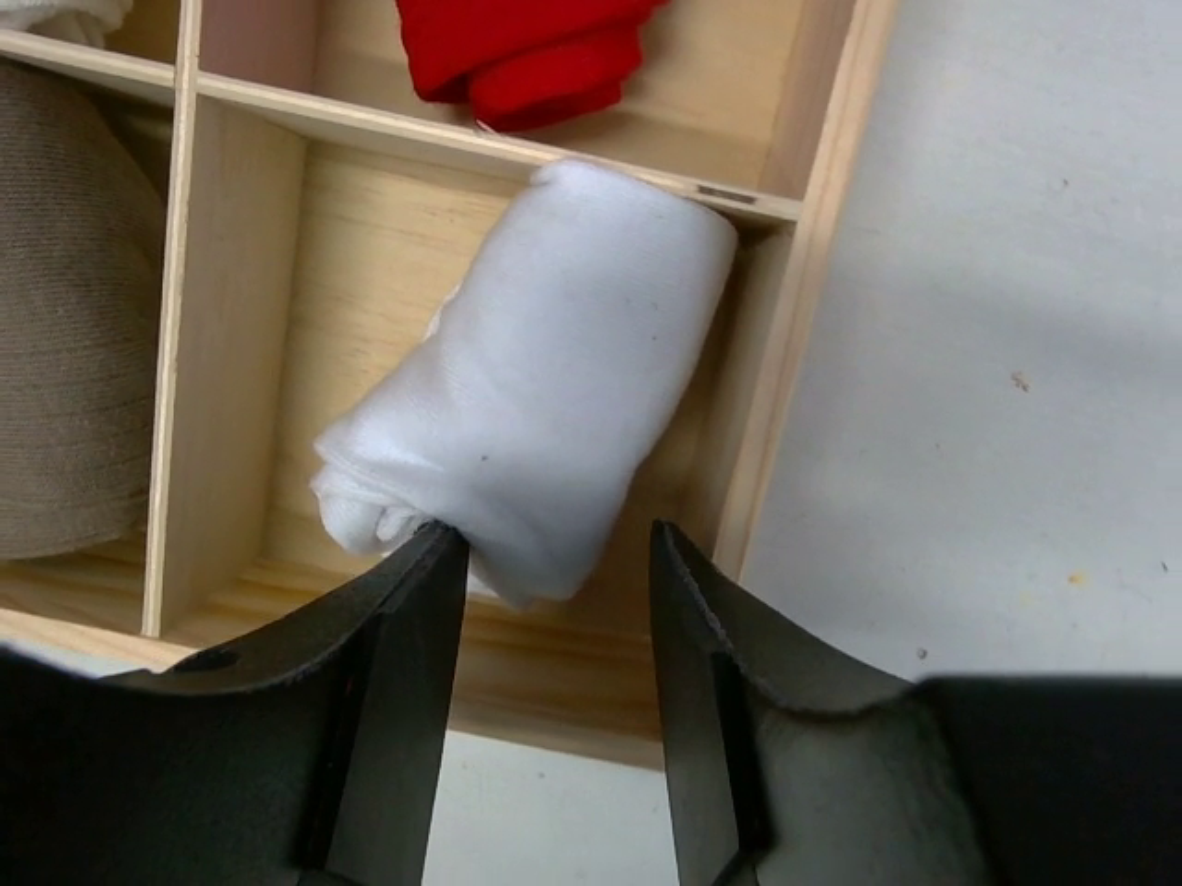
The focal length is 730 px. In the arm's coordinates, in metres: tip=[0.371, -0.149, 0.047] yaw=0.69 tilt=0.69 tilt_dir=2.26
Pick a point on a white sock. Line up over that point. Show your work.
White sock: at (514, 425)
Spot straight below the gripper: (559, 533)
Gap right in the picture ≈ -0.008 m
Gap up in the picture ≈ 0.025 m
Picture right, in the arm's axes = (cos(yaw), sin(yaw)) = (cos(0.69), sin(0.69)) = (0.771, 0.637)
Picture up, in the arm's axes = (-sin(yaw), cos(yaw)) = (-0.637, 0.771)
Move = gap right * picture right + gap up * picture up = -0.008 * (0.771, 0.637) + 0.025 * (-0.637, 0.771) = (-0.022, 0.014) m
New position = tip + move = (0.371, -0.149) + (-0.022, 0.014) = (0.349, -0.135) m
Length of the move = sqrt((-0.022)^2 + 0.014^2) = 0.026 m
Lined up to begin with (within 0.02 m)? 0.026 >= 0.02, so no
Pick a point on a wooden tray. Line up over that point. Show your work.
Wooden tray: at (335, 202)
Spot straight below the gripper: (559, 533)
Gap right in the picture ≈ -0.055 m
Gap up in the picture ≈ 0.070 m
Picture right, in the arm's axes = (cos(yaw), sin(yaw)) = (cos(0.69), sin(0.69)) = (0.771, 0.637)
Picture up, in the arm's axes = (-sin(yaw), cos(yaw)) = (-0.637, 0.771)
Move = gap right * picture right + gap up * picture up = -0.055 * (0.771, 0.637) + 0.070 * (-0.637, 0.771) = (-0.087, 0.019) m
New position = tip + move = (0.371, -0.149) + (-0.087, 0.019) = (0.284, -0.130) m
Length of the move = sqrt((-0.087)^2 + 0.019^2) = 0.089 m
Lined up to begin with (within 0.02 m)? 0.089 >= 0.02, so no
